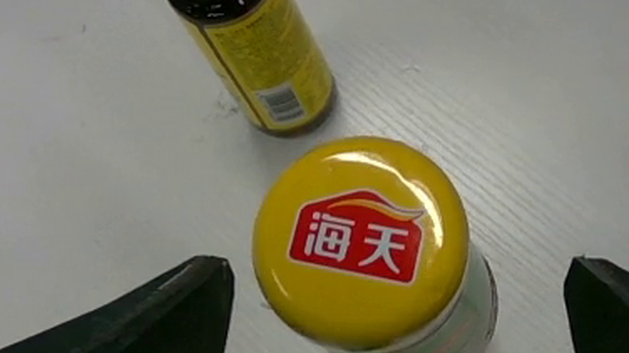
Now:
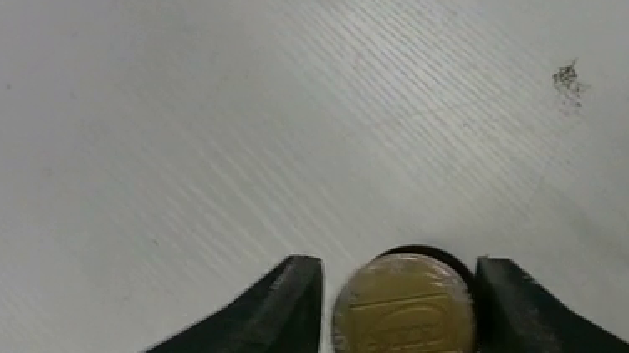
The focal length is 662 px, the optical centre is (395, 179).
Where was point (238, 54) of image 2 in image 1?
[249, 317]
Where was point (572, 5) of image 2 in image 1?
hidden
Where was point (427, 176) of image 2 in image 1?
out of view
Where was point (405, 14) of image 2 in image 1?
hidden
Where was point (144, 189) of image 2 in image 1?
out of view
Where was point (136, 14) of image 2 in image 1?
[146, 272]
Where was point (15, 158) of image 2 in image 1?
out of view
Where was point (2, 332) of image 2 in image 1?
out of view
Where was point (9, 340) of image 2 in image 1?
out of view
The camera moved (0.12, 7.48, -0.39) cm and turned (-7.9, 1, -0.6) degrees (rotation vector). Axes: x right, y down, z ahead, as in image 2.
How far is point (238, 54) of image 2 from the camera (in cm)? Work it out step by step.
Match in image 1: (249, 317)
Lens distortion: small
Corrected for the turn = (249, 317) rotated by (7.9, -1, 0.6) degrees = (239, 223)
Parallax in y = 223 - 54 = 169 px
Pixels from centre = 223 - 179 = 44 px
Depth = (focal length * move down - pixels from centre * move ahead) / parallax = (662 * 7.48 - 44 * (-0.39)) / 169 = (4951.76 - (-17.16)) / 169 = 4968.92 / 169 = 29.4 cm
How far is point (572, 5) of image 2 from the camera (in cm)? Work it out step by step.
Match in image 1: hidden, so can't triangulate
Depth by eye ~ 28.6 cm
